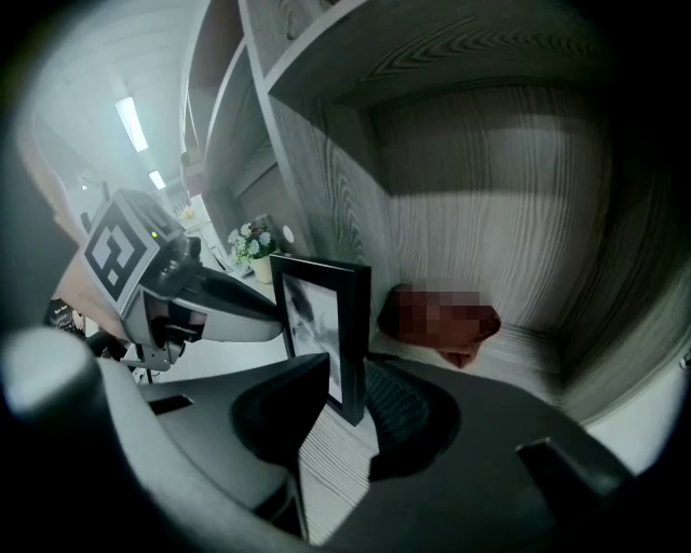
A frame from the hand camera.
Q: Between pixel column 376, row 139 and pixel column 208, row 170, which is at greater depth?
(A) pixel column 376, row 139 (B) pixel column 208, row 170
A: B
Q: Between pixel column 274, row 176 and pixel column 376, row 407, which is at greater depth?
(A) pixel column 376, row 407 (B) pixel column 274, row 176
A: B
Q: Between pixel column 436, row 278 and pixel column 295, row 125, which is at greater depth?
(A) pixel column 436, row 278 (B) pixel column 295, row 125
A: A
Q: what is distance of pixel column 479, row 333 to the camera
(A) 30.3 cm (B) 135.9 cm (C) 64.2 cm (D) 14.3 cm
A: D
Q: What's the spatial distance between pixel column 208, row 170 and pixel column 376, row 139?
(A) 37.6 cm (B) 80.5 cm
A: A
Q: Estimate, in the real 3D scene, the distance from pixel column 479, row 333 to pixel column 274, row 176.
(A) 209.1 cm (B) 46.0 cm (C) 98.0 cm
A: B
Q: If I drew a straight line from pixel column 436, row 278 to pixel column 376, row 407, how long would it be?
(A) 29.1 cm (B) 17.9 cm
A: B
